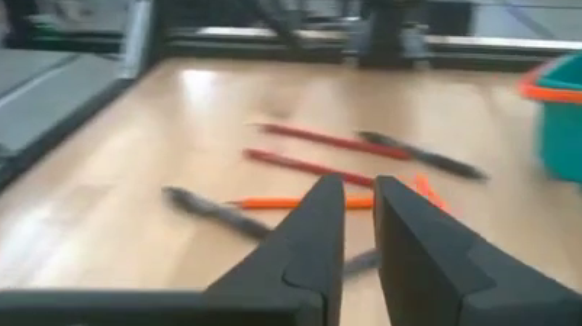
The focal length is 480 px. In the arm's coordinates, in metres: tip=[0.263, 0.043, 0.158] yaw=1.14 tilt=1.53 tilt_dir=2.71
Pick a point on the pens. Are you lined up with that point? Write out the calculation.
Pens: pixel (216, 209)
Going straight down, the gripper lands: below the image
Gap right in the image ~ -0.089 m
Gap up in the image ~ 0.239 m
Image right, in the arm's axes = (cos(yaw), sin(yaw)) = (cos(1.14), sin(1.14)) = (0.418, 0.909)
Image up, in the arm's axes = (-sin(yaw), cos(yaw)) = (-0.909, 0.418)
Move = gap right * image right + gap up * image up = -0.089 * (0.418, 0.909) + 0.239 * (-0.909, 0.418) = (-0.254, 0.019) m
Goal = tip + move = (0.263, 0.043) + (-0.254, 0.019) = (0.009, 0.062) m
Length of the move = sqrt((-0.254)**2 + 0.019**2) = 0.255 m
Lined up (within 0.02 m)? 0.255 >= 0.02, so no
